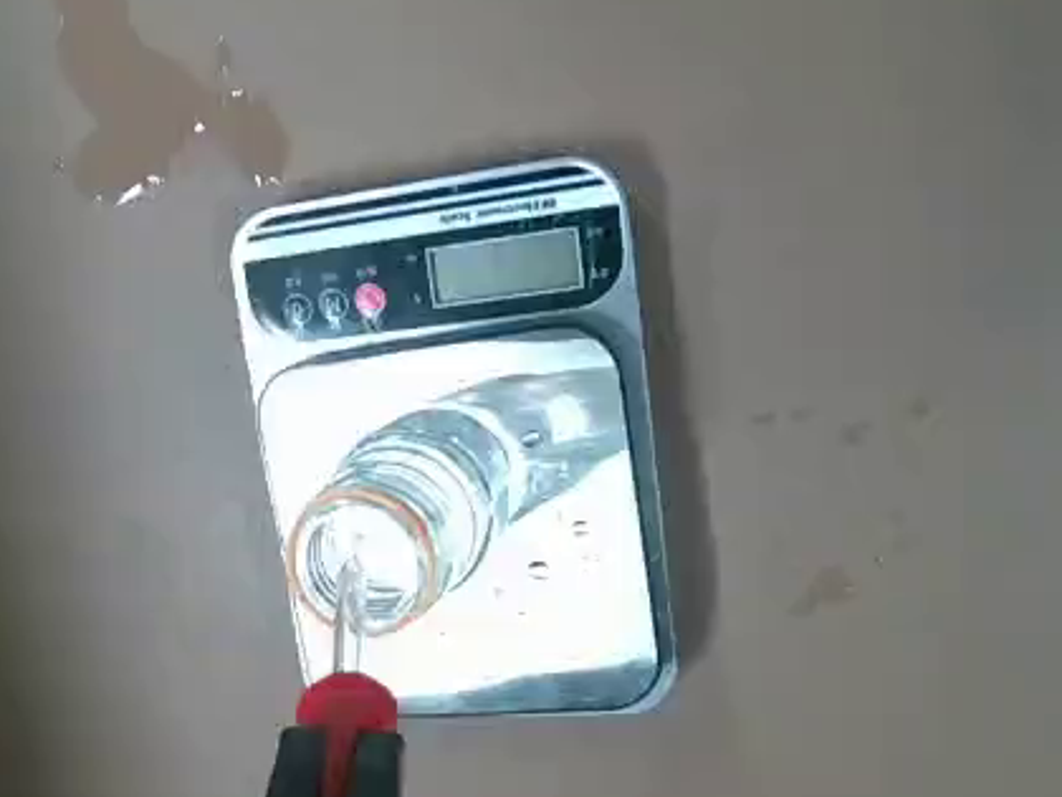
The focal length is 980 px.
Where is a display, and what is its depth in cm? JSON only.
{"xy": [504, 271], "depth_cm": 34.6}
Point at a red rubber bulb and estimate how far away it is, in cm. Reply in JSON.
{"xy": [350, 704], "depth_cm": 16.1}
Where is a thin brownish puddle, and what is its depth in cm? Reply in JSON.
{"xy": [147, 89], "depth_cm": 38.9}
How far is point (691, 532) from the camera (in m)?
0.369
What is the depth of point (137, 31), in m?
0.386
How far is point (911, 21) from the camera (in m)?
0.316
